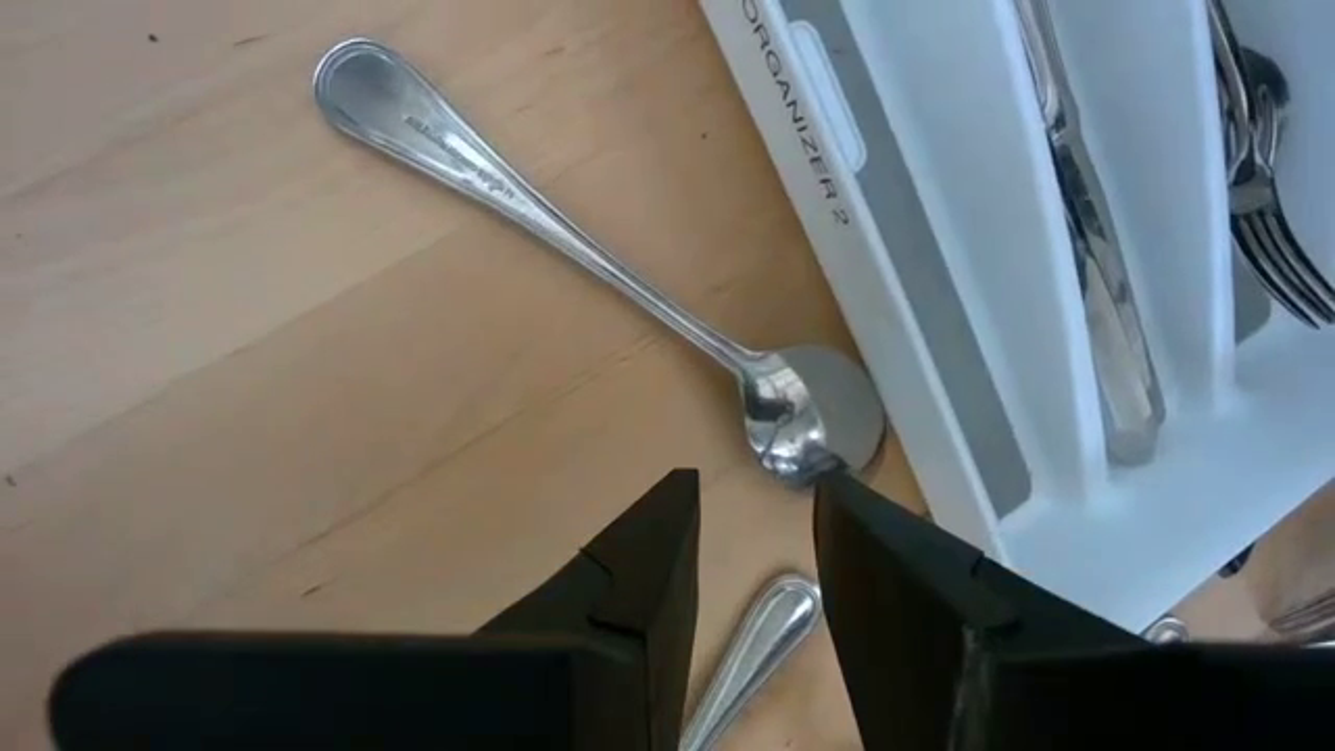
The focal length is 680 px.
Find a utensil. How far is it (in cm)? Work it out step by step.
Pixel: (808, 395)
Opposite edges: (341, 44), (869, 462)
Apparent size = sqrt((869 - 341)^2 + (462 - 44)^2) = 673 px
Physical size: about 17.5 cm
Distance = focal length * physical size / apparent size = 680 * 17.5 / 673 = 17.7 cm
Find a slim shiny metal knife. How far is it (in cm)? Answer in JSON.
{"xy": [1123, 366], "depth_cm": 21.8}
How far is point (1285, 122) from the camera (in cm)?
21.3
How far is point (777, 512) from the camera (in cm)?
19.9
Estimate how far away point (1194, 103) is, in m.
0.184
